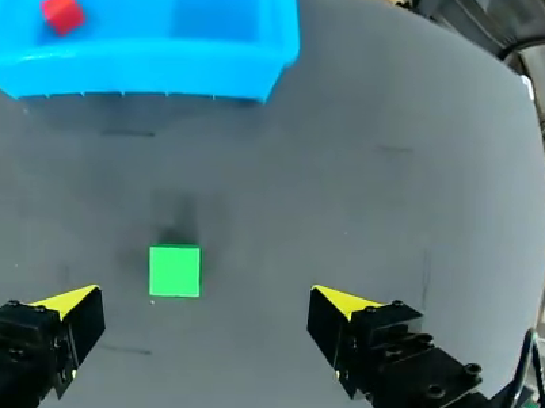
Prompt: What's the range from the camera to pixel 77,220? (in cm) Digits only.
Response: 16.4

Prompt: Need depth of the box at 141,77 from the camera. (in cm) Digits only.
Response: 15.7

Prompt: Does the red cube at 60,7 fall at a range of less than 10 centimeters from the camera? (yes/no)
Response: No

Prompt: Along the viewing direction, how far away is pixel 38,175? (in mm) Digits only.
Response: 158

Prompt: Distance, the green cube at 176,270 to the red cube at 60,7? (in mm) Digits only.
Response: 223

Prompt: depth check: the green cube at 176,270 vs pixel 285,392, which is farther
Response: pixel 285,392

